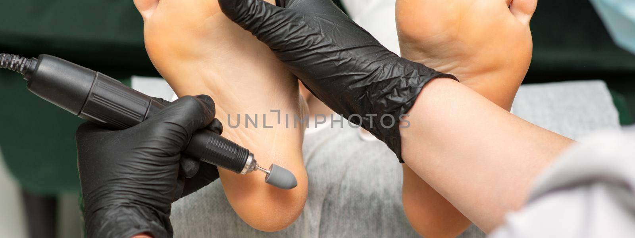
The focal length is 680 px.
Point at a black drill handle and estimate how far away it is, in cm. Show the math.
Location: (120, 106)
Endpoints: (30, 70), (246, 161)
Span in the image = sqrt((246 - 30)^2 + (161 - 70)^2) = 234 px
Actual span ≈ 14.0 cm
Distance from the camera = focal length * actual span / span in the image = 680 * 14.0 / 234 = 40.7 cm
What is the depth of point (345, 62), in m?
0.447
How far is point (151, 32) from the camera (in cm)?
46.0
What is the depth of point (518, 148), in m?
0.398
